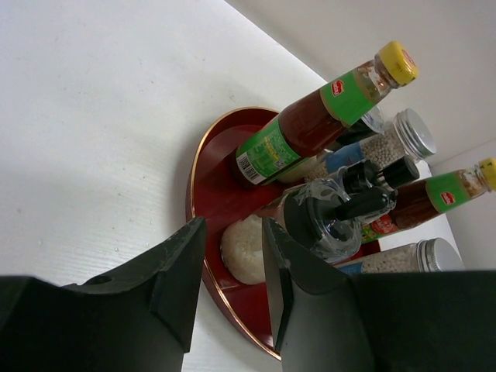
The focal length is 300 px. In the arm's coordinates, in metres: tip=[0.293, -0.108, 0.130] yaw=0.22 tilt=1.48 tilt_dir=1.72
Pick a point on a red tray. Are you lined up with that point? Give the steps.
Red tray: pixel (215, 198)
Going straight down, the gripper lands at: (138, 279)
Offset right in the image ≈ 0.060 m
Offset up in the image ≈ 0.092 m
Image right, in the arm's axes = (cos(yaw), sin(yaw)) = (cos(0.22), sin(0.22)) = (0.976, 0.218)
Image up, in the arm's axes = (-sin(yaw), cos(yaw)) = (-0.218, 0.976)
Move = offset right * image right + offset up * image up = 0.060 * (0.976, 0.218) + 0.092 * (-0.218, 0.976) = (0.039, 0.103) m
New position = tip + move = (0.293, -0.108) + (0.039, 0.103) = (0.332, -0.005) m
Distance to move = sqrt(0.039^2 + 0.103^2) = 0.110 m
Lined up (within 0.02 m)? 0.110 >= 0.02, so no
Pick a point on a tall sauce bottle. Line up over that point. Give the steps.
Tall sauce bottle: pixel (311, 123)
Going straight down, the gripper lands at: (138, 279)
Offset right in the image ≈ 0.079 m
Offset up in the image ≈ 0.120 m
Image right, in the arm's axes = (cos(yaw), sin(yaw)) = (cos(0.22), sin(0.22)) = (0.976, 0.218)
Image up, in the arm's axes = (-sin(yaw), cos(yaw)) = (-0.218, 0.976)
Move = offset right * image right + offset up * image up = 0.079 * (0.976, 0.218) + 0.120 * (-0.218, 0.976) = (0.051, 0.134) m
New position = tip + move = (0.293, -0.108) + (0.051, 0.134) = (0.344, 0.026) m
Distance to move = sqrt(0.051^2 + 0.134^2) = 0.143 m
Lined up before moving (within 0.02 m)? 0.143 >= 0.02, so no
